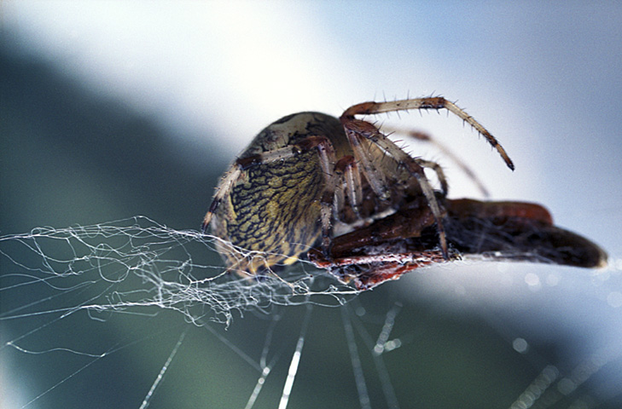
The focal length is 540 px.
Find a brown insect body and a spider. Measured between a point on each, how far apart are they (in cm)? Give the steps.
Brown insect body: at (462, 237), depth ≈ 4.2 cm
Spider: at (325, 186), depth ≈ 4.7 cm
Difference across the image ≈ 1.1 cm
Depth difference = 4.7 - 4.2 = 0.5 cm
Total distance = √(difference across the image² + depth difference²) = √(1.1² + 0.5²) = 1.2 cm
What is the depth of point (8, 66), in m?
0.05
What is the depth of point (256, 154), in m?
0.05
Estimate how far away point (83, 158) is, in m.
0.06
